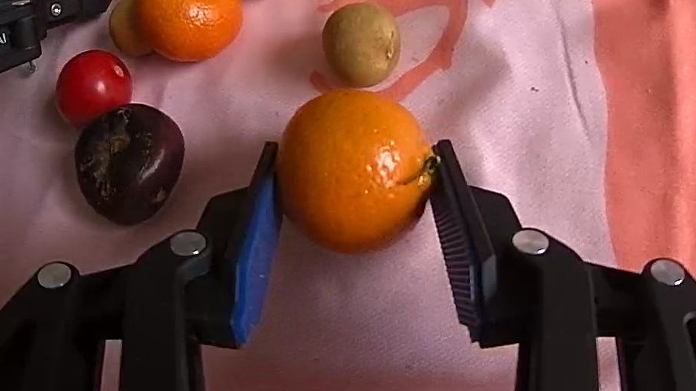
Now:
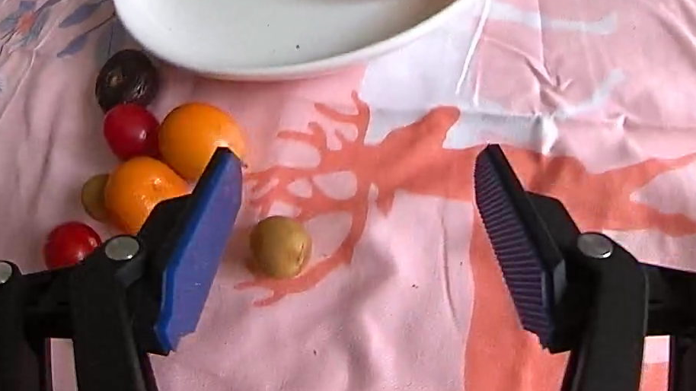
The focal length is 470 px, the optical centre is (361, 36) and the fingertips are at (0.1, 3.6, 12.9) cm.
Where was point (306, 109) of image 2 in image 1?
out of view
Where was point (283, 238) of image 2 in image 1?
[367, 19]
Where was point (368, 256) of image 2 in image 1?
[474, 54]
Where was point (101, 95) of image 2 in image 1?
out of view
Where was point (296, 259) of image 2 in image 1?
[385, 51]
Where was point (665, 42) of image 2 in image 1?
out of view
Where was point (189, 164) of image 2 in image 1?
out of view
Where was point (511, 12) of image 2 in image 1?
out of view
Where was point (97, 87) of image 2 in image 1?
out of view
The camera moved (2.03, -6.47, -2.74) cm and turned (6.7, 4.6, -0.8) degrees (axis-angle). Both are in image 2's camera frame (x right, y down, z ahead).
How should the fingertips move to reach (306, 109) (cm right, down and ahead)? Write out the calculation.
Same point in image 1: out of view, so can't triangulate
Depth by eye ≈ 22.3 cm
Right of the camera = (x - centre x) * depth / focal length = (306 - 361) * 22.3 / 470 = -2.6 cm
Down from the camera = (y - centre y) * depth / focal length = (109 - 36) * 22.3 / 470 = 3.5 cm
Offset = (right, down, depth) - fingertips = (-2.6, 3.5, 22.3) - (0.1, 3.6, 12.9) = (-2.7, -0.1, 9.4) cm
Would the fingertips close on that exact spot? no
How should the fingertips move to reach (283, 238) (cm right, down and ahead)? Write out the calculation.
Same point in image 1: (367, 19)
Lens distortion: too large to triangulate
Depth by eye ≈ 16.5 cm
Right of the camera ≈ -3.0 cm
Down from the camera ≈ 7.7 cm
Offset = (right, down, depth) - fingertips = (-3.0, 7.7, 16.5) - (0.1, 3.6, 12.9) = (-3.1, 4.1, 3.6) cm
Would the fingertips close on that exact spot? no
